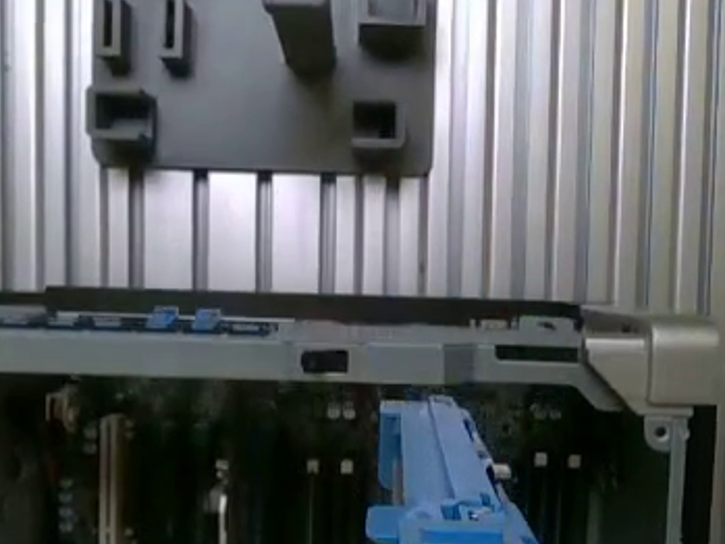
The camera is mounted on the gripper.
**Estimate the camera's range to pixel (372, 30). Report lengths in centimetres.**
Close to 48.5 centimetres.

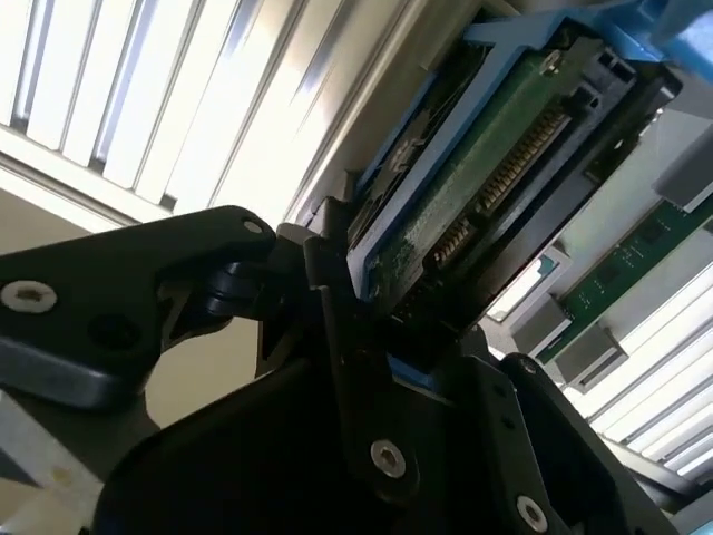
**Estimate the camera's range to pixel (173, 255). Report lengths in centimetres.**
Close to 8.8 centimetres.

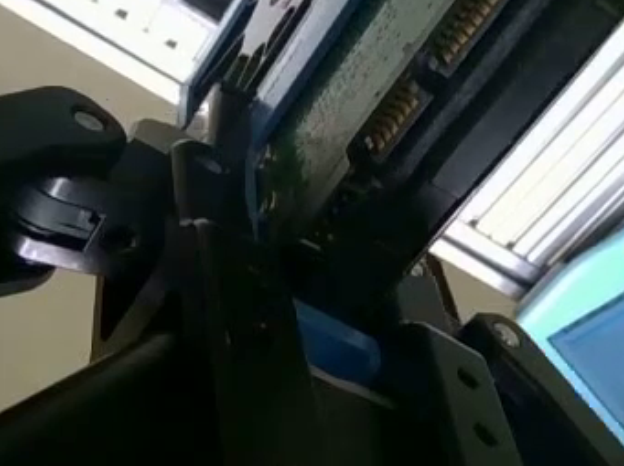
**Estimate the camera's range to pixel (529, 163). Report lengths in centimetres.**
Close to 56.5 centimetres.

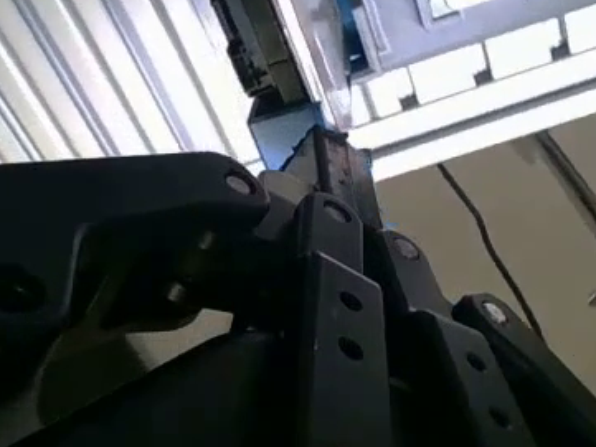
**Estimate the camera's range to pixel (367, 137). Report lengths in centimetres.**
Close to 35.6 centimetres.

